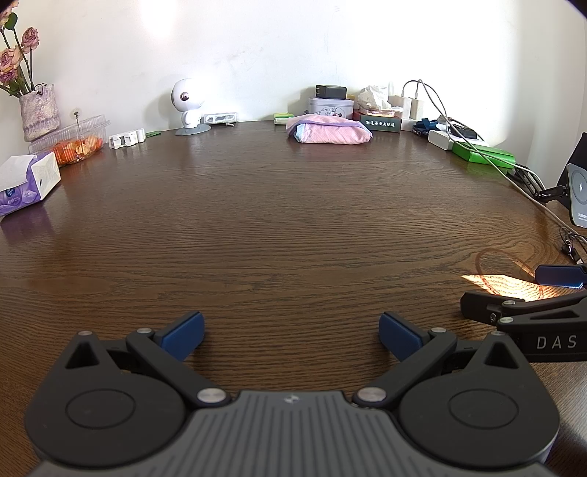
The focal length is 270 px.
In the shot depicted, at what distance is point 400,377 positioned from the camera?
0.214 ft

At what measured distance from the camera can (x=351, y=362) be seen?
0.137 metres

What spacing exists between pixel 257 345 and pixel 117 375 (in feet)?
0.310

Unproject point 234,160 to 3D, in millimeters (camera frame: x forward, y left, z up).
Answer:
(385, 87, 131)

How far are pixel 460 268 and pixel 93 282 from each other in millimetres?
302

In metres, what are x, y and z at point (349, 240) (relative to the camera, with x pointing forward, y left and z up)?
(0.226, -0.046, 0.007)

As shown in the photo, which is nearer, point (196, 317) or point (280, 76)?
point (196, 317)

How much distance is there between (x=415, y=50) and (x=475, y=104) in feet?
0.849

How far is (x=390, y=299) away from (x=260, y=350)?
0.091 metres

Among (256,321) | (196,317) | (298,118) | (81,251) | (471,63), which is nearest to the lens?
(196,317)

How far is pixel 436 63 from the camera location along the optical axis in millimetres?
547

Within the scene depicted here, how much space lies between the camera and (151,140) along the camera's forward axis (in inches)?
21.21

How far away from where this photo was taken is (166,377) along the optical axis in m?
0.065

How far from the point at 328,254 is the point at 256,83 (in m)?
0.574

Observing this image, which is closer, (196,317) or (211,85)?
(196,317)

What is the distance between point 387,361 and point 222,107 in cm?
68.3

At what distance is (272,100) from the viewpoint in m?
0.620

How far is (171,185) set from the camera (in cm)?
32.0

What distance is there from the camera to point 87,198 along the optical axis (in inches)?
12.14

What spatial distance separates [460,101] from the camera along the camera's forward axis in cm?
61.0

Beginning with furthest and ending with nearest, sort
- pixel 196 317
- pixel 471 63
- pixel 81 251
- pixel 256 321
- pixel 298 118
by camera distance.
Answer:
pixel 471 63, pixel 298 118, pixel 81 251, pixel 256 321, pixel 196 317

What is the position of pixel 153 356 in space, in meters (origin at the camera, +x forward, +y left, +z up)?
(0.074, 0.044, -0.034)

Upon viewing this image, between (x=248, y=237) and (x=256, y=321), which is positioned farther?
(x=248, y=237)
